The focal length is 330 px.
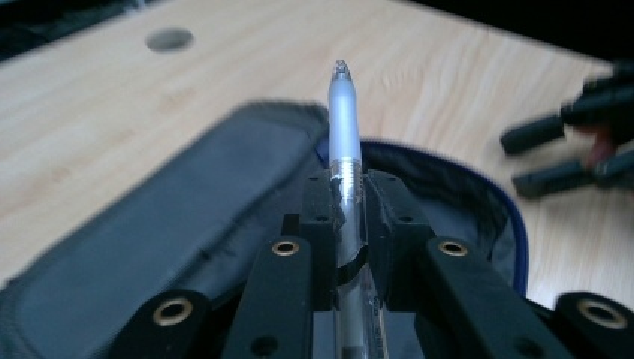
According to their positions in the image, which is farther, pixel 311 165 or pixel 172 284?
pixel 311 165

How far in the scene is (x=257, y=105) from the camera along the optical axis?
249 millimetres

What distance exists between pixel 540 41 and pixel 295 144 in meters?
0.450

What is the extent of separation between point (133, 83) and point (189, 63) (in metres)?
0.055

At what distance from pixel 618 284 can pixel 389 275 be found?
0.661 ft

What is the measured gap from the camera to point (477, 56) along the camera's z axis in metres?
0.346

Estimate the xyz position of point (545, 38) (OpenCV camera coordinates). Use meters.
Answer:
(0.323, -0.201, 0.456)

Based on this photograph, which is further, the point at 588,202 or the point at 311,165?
the point at 588,202

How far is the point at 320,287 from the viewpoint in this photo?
8.0cm

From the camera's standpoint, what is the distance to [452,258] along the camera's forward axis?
67 millimetres

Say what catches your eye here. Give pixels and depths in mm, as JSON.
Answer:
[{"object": "pen", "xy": [344, 112], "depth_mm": 132}]

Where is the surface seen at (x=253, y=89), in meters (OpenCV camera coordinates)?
(-0.059, -0.085, 0.303)

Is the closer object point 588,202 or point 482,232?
point 482,232

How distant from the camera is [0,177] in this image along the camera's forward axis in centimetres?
23.3

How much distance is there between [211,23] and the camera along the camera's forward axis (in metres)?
0.380

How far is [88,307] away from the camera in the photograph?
152mm

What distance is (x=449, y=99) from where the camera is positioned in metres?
0.298
